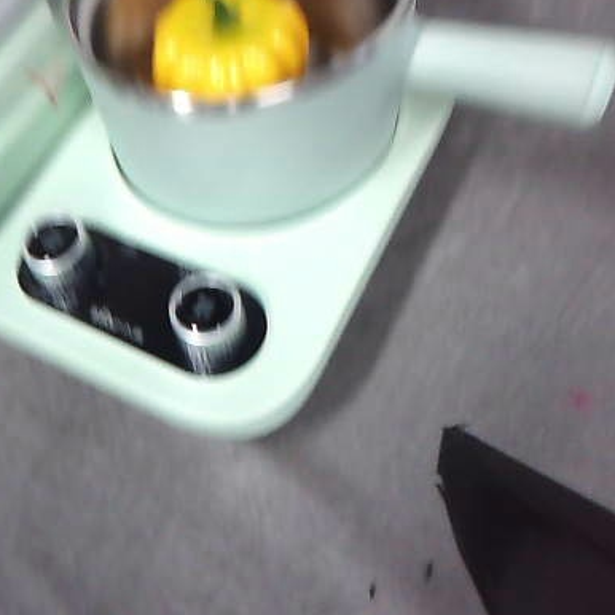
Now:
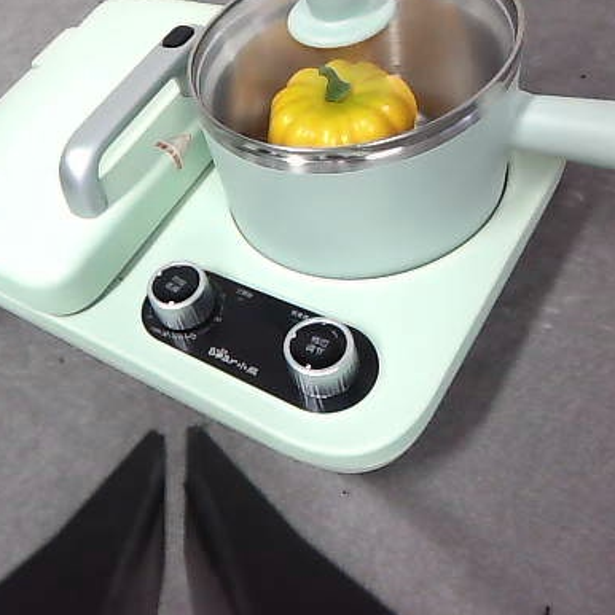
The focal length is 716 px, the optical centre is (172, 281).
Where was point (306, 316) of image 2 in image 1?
[193, 271]
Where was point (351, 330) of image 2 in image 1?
[238, 288]
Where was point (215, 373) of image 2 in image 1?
[97, 338]
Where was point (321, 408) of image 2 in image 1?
[208, 374]
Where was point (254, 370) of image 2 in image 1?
[138, 333]
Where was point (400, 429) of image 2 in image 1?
[288, 393]
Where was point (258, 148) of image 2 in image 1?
[141, 91]
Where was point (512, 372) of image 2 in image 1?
[399, 321]
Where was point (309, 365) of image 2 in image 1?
[196, 328]
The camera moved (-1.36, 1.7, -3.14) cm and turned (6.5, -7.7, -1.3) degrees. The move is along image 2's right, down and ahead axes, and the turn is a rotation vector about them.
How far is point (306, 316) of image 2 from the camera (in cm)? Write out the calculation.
Same point in image 1: (193, 271)
Lens distortion: small
With the camera's turn undone = (193, 271) rotated by (-6.5, 7.7, 1.3) degrees = (290, 355)
Disparity in y = 355 - 316 = 39 px
Pixels from centre = 355 - 281 = 74 px
Depth = (focal length * move down - pixels from centre * move ahead) / disparity = (716 * 1.7 - 74 * (-3.14)) / 39 = (1217.2 - (-232.36)) / 39 = 1449.56 / 39 = 37.2 cm
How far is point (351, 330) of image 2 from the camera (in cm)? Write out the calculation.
Same point in image 1: (238, 288)
Lens distortion: small
With the camera's turn undone = (238, 288) rotated by (-6.5, 7.7, 1.3) degrees = (337, 374)
Disparity in y = 374 - 330 = 44 px
Pixels from centre = 374 - 281 = 93 px
Depth = (focal length * move down - pixels from centre * move ahead) / disparity = (716 * 1.7 - 93 * (-3.14)) / 44 = (1217.2 - (-292.02)) / 44 = 1509.22 / 44 = 34.3 cm
